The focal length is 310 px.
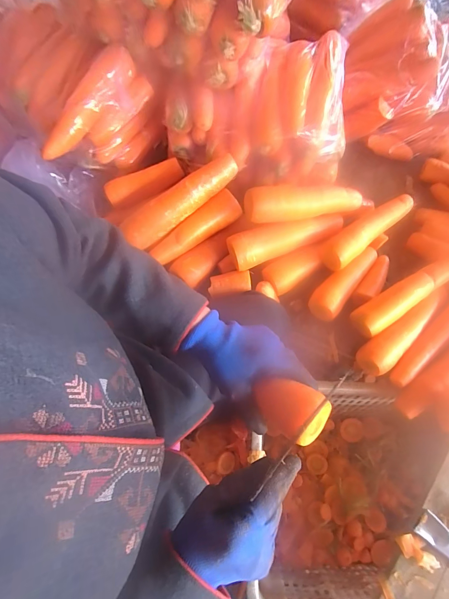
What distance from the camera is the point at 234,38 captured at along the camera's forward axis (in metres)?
0.523

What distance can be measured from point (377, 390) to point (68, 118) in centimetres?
68.3

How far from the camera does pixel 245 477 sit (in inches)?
9.75

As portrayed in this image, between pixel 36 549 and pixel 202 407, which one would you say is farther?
pixel 202 407

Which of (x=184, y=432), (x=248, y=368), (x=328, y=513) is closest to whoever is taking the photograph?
(x=248, y=368)

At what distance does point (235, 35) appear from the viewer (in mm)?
517

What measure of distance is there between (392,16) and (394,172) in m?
0.277

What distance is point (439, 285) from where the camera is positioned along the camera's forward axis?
53.2cm

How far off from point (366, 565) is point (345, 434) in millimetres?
272

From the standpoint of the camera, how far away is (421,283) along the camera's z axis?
0.515 m

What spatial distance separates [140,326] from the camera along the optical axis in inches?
13.37

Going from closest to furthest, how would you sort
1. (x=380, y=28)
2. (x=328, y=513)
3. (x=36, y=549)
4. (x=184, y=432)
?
(x=36, y=549) → (x=184, y=432) → (x=328, y=513) → (x=380, y=28)

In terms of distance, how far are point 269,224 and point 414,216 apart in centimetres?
32.1

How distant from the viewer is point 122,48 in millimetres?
594

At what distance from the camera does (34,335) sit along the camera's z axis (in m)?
0.200

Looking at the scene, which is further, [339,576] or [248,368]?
[339,576]

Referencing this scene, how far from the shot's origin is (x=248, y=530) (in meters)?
0.215

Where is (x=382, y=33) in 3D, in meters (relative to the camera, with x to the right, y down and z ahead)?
(0.331, -0.532, 0.692)

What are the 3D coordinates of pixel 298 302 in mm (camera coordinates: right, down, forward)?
(148, 14, 592)

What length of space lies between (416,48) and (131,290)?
713 mm

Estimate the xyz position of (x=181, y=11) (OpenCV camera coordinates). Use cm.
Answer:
(-5.5, -40.0, 51.5)

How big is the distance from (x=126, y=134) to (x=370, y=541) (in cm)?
97.4

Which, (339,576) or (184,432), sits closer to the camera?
(184,432)
